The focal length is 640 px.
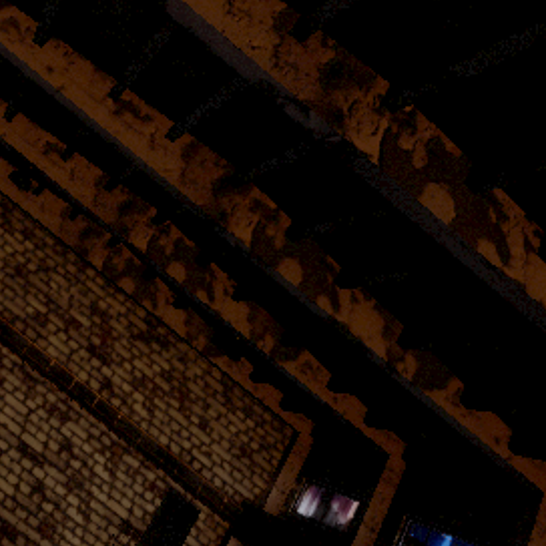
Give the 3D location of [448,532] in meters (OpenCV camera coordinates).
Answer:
(3.63, 5.50, 16.94)

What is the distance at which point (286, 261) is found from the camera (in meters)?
12.7

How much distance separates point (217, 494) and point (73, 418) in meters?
5.02

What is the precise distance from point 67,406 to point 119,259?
4499 mm

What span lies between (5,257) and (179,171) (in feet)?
31.0

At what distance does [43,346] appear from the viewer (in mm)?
19027

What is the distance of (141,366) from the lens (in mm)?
20497

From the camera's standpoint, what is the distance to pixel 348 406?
60.3 feet

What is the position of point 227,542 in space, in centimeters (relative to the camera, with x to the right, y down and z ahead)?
(-157, 764, 2099)

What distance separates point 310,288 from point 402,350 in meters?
2.24

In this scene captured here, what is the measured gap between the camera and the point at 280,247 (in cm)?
1265

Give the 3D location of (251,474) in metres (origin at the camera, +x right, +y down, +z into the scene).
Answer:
(-0.89, 6.04, 22.00)

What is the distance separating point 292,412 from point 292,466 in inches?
61.3

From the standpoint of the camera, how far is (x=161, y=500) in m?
20.5

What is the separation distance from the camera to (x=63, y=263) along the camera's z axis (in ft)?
64.0

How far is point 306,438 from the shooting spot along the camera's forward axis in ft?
74.2

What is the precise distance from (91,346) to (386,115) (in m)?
14.0

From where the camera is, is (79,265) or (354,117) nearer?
(354,117)

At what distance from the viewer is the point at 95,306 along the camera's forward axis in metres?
19.9
